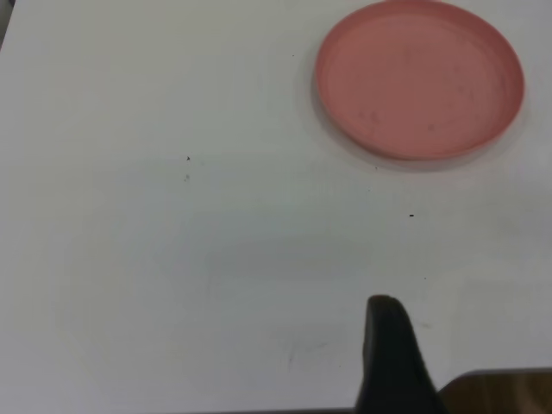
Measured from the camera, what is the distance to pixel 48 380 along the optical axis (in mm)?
405

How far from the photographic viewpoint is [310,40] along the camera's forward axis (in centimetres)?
55.7

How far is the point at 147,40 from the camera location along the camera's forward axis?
0.562 m

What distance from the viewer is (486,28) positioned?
21.19 inches

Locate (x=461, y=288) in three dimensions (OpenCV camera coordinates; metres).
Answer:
(0.146, 0.061, 0.433)

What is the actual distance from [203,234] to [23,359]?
16.9cm

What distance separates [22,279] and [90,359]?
0.094m

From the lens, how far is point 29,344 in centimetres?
41.8

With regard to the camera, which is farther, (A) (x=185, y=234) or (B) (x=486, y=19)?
(B) (x=486, y=19)

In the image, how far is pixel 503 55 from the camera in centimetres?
52.7

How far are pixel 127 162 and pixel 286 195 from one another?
15.3 centimetres

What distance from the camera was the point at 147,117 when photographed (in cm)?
51.6

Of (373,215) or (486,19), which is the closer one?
(373,215)

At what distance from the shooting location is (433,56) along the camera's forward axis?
54.0 cm

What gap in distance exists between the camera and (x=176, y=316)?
0.426 m

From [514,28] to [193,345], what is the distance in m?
0.455

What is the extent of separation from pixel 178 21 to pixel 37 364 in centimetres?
37.0

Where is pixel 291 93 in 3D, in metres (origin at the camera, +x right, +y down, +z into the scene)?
(0.010, -0.120, 0.527)

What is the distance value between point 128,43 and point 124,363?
33.3 cm

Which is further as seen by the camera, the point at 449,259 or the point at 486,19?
the point at 486,19

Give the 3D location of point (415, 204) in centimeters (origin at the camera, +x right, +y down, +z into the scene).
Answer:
(11.8, -0.8, 46.8)
